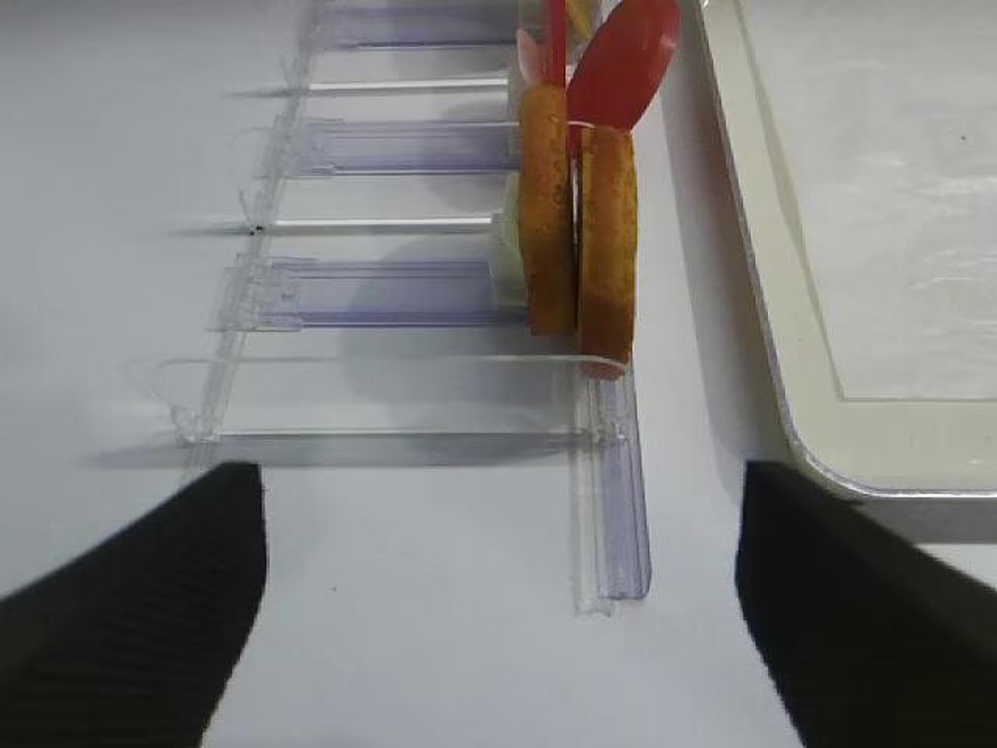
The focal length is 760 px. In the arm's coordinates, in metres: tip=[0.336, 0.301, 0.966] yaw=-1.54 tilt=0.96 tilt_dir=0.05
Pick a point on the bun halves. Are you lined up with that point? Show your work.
Bun halves: pixel (606, 226)
Spot straight below the gripper: (516, 694)
Gap right in the image ≈ 0.034 m
Gap up in the image ≈ 0.124 m
Image right, in the arm's axes = (cos(yaw), sin(yaw)) = (cos(-1.54), sin(-1.54)) = (0.031, -1.000)
Image up, in the arm's axes = (-sin(yaw), cos(yaw)) = (1.000, 0.031)
Move = gap right · image right + gap up · image up = 0.034 · (0.031, -1.000) + 0.124 · (1.000, 0.031) = (0.125, -0.030) m
New position = tip + move = (0.336, 0.301) + (0.125, -0.030) = (0.461, 0.271) m
Distance to move = √(0.125² + (-0.030)²) = 0.129 m
Lined up (within 0.02 m)? 0.129 ≥ 0.02, so no
